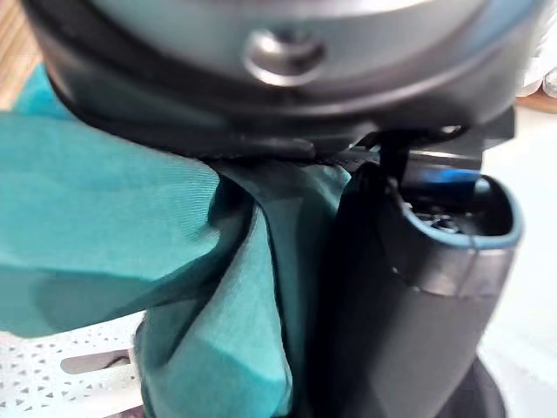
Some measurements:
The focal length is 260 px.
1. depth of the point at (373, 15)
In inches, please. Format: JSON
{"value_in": 1.5}
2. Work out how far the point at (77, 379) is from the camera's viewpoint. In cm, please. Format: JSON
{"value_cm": 23.2}
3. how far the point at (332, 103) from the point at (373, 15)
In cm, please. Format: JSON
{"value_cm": 1.4}
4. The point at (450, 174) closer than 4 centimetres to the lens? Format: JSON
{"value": false}
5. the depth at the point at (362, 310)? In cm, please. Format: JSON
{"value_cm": 5.3}
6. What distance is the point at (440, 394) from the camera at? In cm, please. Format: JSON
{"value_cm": 5.3}
